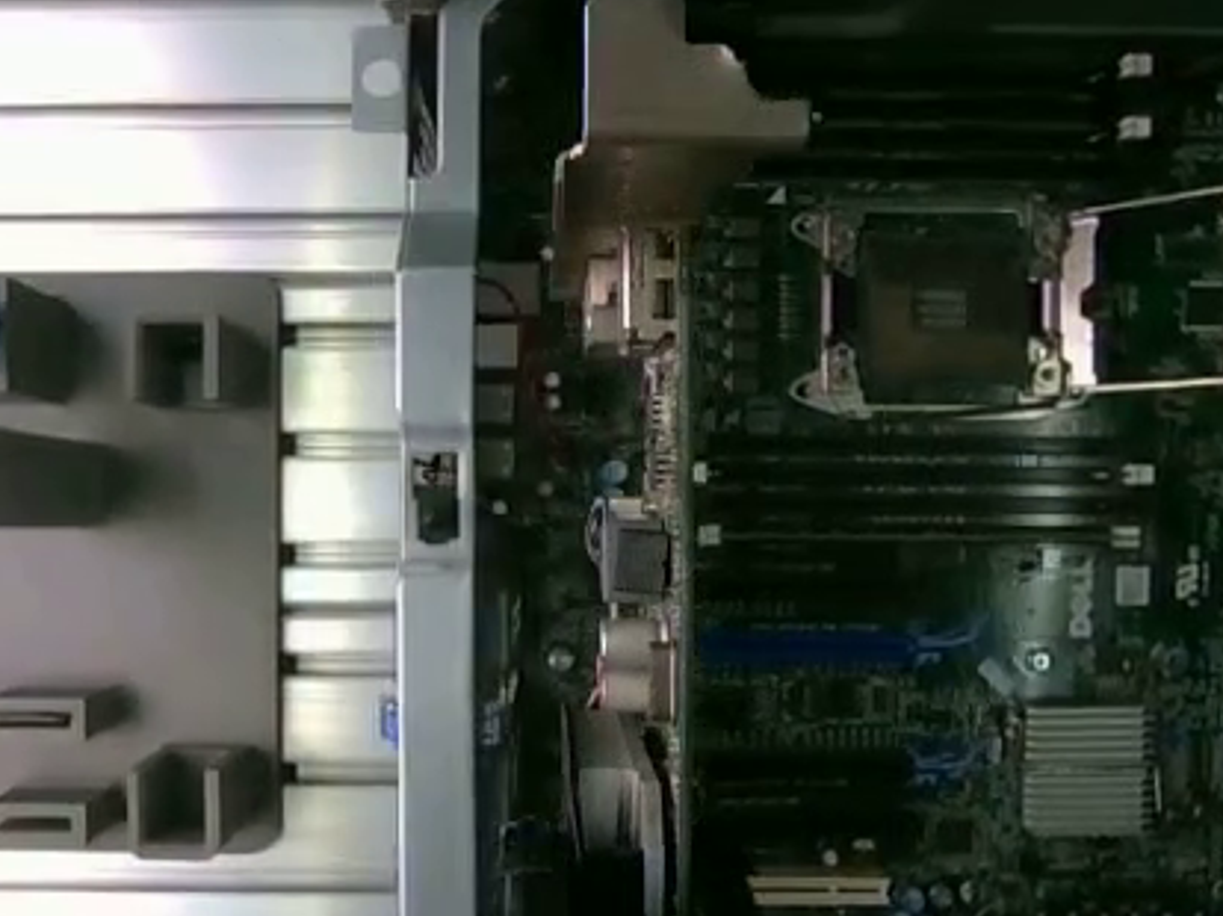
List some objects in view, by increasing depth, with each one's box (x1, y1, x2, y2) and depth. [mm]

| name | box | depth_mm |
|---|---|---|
| silver heatsink | [1022, 703, 1155, 839] | 395 |
| blue component | [694, 623, 984, 671] | 399 |
| blue component | [907, 742, 984, 789] | 401 |

